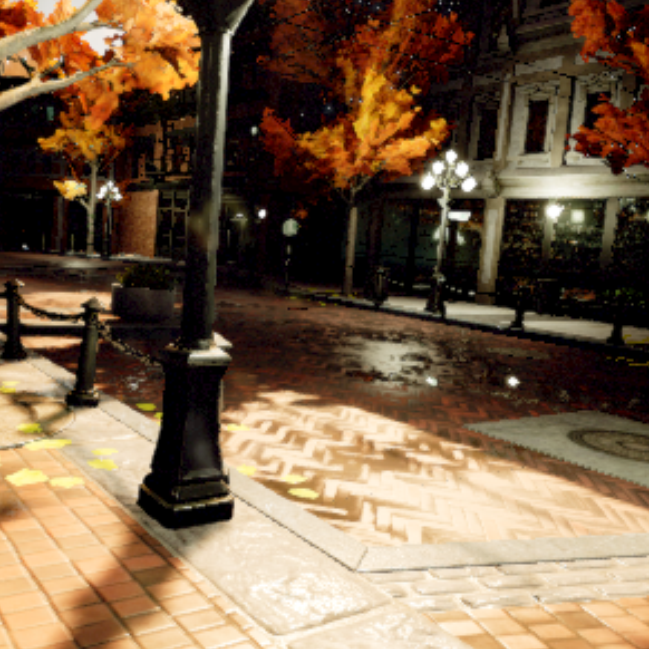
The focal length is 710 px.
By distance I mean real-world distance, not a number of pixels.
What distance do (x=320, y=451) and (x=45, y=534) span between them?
2.59 metres

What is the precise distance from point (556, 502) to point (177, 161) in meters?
32.5

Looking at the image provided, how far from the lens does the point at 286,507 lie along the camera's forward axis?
12.7 feet

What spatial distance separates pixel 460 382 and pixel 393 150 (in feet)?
33.1

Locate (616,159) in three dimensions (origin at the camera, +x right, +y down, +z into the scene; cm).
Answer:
(511, -295, 1363)

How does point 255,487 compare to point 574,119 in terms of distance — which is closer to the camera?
point 255,487

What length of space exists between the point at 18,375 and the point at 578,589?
505 cm

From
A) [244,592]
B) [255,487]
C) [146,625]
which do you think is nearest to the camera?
[146,625]

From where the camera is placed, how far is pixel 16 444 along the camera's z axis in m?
4.38

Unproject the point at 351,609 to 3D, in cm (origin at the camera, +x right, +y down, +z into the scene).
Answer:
(9, 114, 289)

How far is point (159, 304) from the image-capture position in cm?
1090

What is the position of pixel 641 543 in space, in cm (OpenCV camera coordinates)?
(160, 113, 398)

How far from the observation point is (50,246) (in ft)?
131

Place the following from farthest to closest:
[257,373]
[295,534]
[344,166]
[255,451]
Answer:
1. [344,166]
2. [257,373]
3. [255,451]
4. [295,534]

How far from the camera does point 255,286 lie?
23236 millimetres

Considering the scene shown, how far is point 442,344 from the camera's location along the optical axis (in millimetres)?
12588

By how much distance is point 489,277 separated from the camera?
2071cm

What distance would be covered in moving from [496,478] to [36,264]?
23.9 metres

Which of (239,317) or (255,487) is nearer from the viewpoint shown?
(255,487)

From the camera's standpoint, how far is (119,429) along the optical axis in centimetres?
501

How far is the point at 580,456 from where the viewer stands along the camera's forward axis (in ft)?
20.1

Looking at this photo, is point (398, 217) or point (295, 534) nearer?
point (295, 534)

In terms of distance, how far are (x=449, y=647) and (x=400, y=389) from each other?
5588 millimetres
